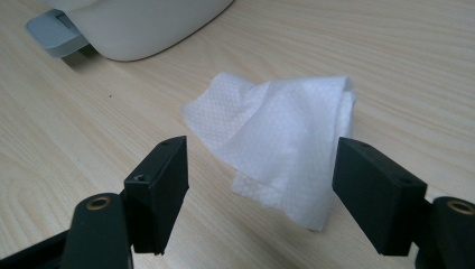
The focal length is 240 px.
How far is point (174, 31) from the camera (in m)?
0.218
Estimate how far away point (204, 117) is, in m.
0.179
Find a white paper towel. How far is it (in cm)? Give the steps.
Pixel: (271, 126)
Opposite edges: (265, 205), (269, 81)
Size in the image = √((269 - 265)² + (205 - 81)²) = 124 px
True size ≈ 8.3 cm
Depth = focal length × true size / size in the image = 240 × 8.3 / 124 = 16.1 cm
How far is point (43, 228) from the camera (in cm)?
15.0
